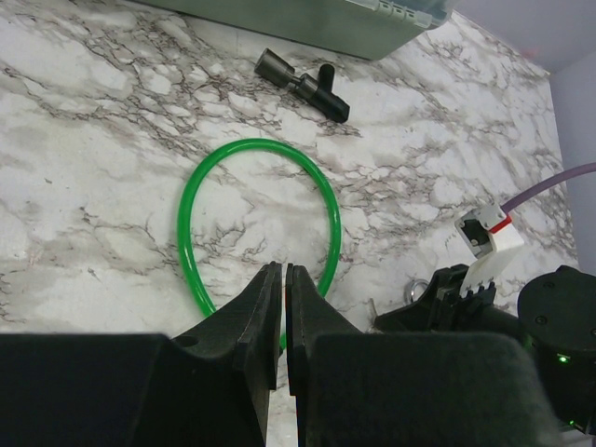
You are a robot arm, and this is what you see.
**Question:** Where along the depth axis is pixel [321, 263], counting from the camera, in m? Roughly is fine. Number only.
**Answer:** 0.42

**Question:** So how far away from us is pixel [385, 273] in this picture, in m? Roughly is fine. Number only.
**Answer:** 0.46

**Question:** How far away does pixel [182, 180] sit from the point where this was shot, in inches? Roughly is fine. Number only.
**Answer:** 14

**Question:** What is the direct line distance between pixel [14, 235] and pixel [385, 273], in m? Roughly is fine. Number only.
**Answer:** 0.38

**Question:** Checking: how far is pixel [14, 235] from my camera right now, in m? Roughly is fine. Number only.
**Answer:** 0.28

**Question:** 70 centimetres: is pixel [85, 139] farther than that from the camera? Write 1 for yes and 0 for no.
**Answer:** 0

